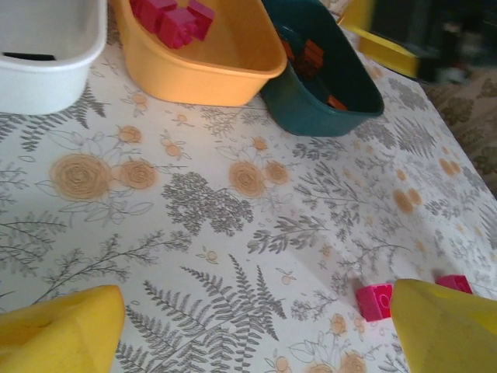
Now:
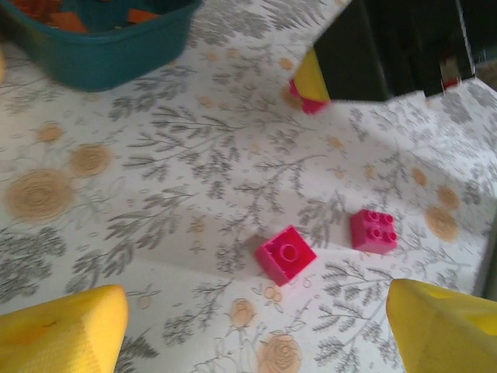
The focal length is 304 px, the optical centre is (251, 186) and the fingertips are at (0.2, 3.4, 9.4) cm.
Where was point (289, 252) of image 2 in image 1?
[384, 301]
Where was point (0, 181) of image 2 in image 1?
[230, 159]
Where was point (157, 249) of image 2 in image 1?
[300, 251]
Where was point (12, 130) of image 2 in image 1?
[242, 131]
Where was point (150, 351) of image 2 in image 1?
[282, 313]
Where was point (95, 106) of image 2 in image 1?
[286, 141]
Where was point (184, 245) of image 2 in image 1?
[315, 258]
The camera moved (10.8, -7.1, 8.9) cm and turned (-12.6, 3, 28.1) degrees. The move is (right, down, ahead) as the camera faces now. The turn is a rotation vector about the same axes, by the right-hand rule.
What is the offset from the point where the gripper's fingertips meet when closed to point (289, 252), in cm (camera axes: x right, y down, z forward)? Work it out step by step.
Match in image 1: (384, 301)
Lens distortion: small
Corrected for the turn = (384, 301) rotated by (12.6, -3, -28.1) degrees = (383, 163)
Disparity in x = 383 − 289 = 94 px
Pixels from centre = 383 − 251 = 132 px
Depth = (focal length × move right − pixels from centre × move ahead) / disparity = (304 × 10.8 − 132 × 8.9) / 94 = (3283.2 − 1174.8) / 94 = 2108.4 / 94 = 22.4 cm
Right of the camera = (x − centre x) × depth / focal length = (289 − 251) × 22.4 / 304 = 2.8 cm
Down from the camera = (y − centre y) × depth / focal length = (252 − 186) × 22.4 / 304 = 4.9 cm
From the fingertips = (right, down, depth) − fingertips = (2.8, 4.9, 22.4) − (0.2, 3.4, 9.4) = (2.6, 1.5, 13.0) cm
Between the fingers? no
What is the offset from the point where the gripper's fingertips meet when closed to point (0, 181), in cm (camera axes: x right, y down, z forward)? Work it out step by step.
Match in image 1: (230, 159)
Lens distortion: small
Corrected for the turn = (230, 159) rotated by (12.6, -3, -28.1) degrees = (186, 109)
Disparity in x = 186 − 0 = 186 px
Pixels from centre = 186 − 251 = -65 px
Depth = (focal length × move right − pixels from centre × move ahead) / disparity = (304 × 10.8 − (-65) × 8.9) / 186 = (3283.2 − (-578.5)) / 186 = 3861.7 / 186 = 20.8 cm
Right of the camera ≈ -17.4 cm
Down from the camera ≈ -0.4 cm
From the fingertips = (right, down, depth) − fingertips = (-17.4, -0.4, 20.8) − (0.2, 3.4, 9.4) = (-17.6, -3.8, 11.4) cm
Between the fingers? no
